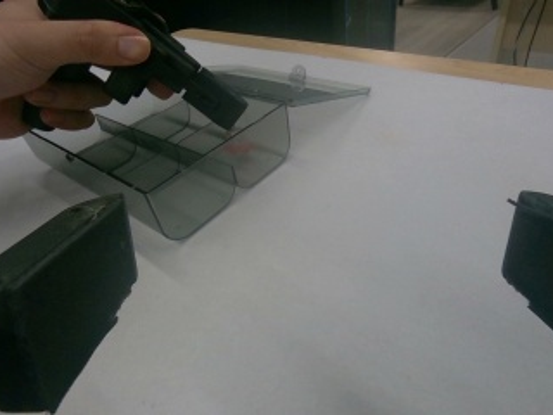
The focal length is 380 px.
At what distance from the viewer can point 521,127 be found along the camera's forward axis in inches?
11.03

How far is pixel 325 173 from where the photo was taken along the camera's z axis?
27.1 cm

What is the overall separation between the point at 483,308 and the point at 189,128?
280 mm

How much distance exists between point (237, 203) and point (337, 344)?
12.5 cm

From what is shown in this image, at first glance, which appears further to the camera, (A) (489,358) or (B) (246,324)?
(B) (246,324)

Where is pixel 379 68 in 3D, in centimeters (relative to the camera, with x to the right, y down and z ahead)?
(11.3, -15.2, 40.6)

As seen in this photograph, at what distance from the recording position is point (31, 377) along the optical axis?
5.7 centimetres

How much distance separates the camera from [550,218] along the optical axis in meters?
0.07

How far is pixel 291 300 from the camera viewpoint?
19.0 cm

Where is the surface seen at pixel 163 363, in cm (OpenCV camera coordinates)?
(-5.2, 7.2, 17.3)

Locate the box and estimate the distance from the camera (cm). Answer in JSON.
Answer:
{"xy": [177, 177], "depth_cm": 21.2}

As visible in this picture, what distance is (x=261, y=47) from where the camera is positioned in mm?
580

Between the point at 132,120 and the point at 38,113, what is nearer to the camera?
the point at 38,113

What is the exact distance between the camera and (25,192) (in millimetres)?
309

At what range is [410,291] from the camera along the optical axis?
183 millimetres

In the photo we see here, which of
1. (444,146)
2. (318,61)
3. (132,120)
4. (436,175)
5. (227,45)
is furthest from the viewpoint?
(227,45)

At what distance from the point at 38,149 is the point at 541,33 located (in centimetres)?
145.1

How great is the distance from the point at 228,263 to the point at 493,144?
0.683ft
